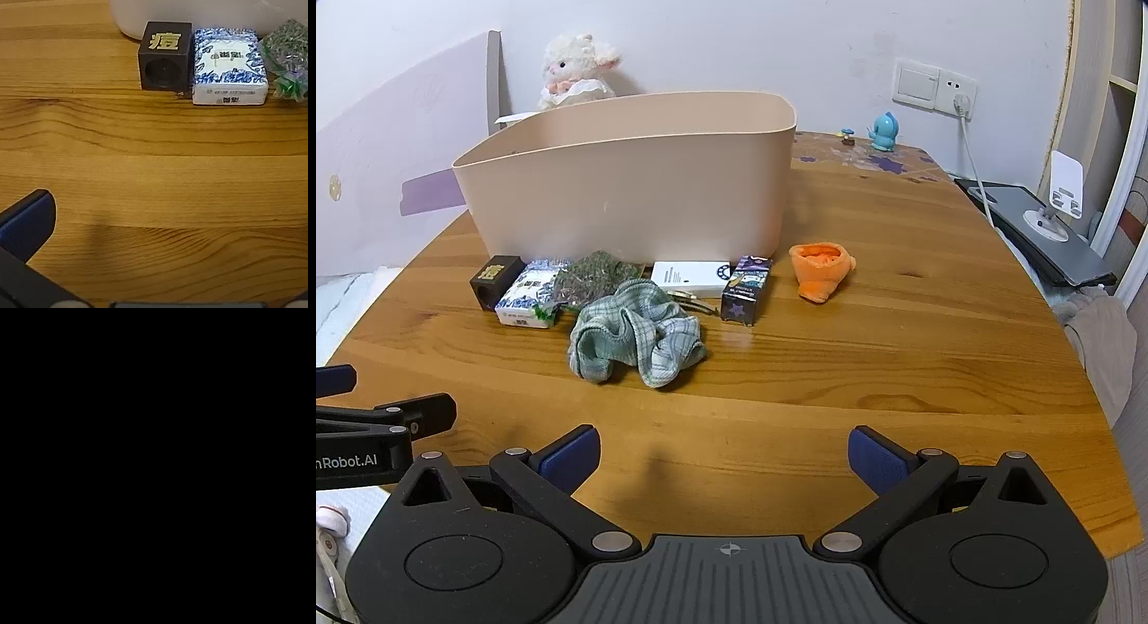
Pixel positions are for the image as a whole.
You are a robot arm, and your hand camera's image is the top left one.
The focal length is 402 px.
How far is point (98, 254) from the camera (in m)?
0.188
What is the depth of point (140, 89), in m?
0.280
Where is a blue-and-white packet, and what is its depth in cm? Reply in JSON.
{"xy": [229, 73], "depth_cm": 25.6}
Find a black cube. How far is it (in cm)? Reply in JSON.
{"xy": [166, 62], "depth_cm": 26.3}
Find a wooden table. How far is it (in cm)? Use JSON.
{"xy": [134, 157], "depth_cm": 23.5}
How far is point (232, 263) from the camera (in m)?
0.185
